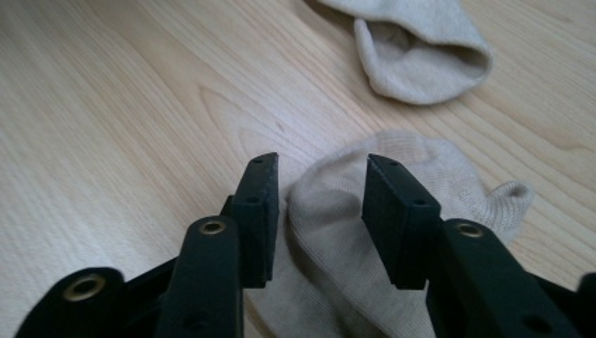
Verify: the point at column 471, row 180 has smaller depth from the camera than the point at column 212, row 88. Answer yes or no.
yes
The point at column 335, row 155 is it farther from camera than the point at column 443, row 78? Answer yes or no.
no
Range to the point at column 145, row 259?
11.0 cm
